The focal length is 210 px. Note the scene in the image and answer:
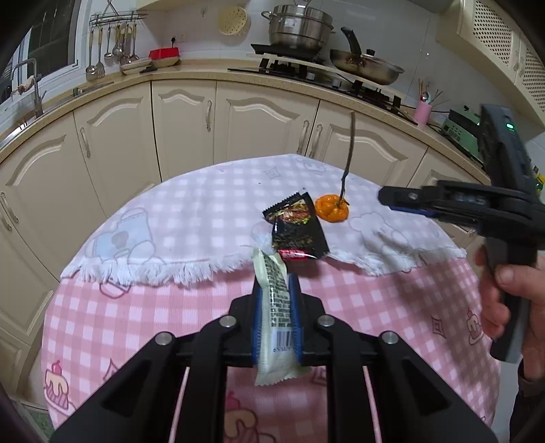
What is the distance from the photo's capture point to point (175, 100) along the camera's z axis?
74.4cm

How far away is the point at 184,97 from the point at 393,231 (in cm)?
93.0

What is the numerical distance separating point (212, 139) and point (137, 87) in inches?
19.08

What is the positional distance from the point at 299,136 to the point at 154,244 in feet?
2.169

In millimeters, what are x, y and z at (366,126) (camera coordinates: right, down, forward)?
(305, -335, 587)

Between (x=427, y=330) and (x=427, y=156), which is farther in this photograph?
(x=427, y=156)

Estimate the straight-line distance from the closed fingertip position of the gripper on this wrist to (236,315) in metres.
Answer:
0.051

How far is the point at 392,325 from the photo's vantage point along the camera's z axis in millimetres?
159

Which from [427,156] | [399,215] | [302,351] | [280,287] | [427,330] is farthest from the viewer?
[427,156]

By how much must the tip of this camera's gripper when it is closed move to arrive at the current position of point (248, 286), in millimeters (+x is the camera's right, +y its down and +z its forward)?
(-21, 14, 40)

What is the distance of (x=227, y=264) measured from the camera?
0.176 meters

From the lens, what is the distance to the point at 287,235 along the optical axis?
0.190 meters

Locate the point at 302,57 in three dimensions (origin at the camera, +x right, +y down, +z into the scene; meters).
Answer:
(0.110, -0.665, 0.612)

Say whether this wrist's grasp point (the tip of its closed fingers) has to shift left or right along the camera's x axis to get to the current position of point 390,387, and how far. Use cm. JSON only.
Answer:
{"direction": "right", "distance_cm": 3.6}

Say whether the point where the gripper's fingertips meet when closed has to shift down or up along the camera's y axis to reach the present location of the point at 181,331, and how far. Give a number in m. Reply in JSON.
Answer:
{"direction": "down", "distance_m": 0.043}

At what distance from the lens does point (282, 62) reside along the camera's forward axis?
0.712m

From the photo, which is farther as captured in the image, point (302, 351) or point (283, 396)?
point (283, 396)

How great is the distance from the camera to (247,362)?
0.062 m

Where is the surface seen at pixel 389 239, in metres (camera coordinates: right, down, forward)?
(0.145, 0.014, 0.235)

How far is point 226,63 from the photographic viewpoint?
1.004m

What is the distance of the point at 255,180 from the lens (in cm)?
27.2

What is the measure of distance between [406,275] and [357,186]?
15.9 centimetres

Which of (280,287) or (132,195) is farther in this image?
(132,195)

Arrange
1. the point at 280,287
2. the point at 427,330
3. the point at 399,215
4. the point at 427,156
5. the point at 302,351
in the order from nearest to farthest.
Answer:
the point at 302,351 → the point at 280,287 → the point at 427,330 → the point at 399,215 → the point at 427,156

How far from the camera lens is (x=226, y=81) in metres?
0.638

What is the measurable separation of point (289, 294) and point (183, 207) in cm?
16.5

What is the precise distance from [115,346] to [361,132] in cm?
77.0
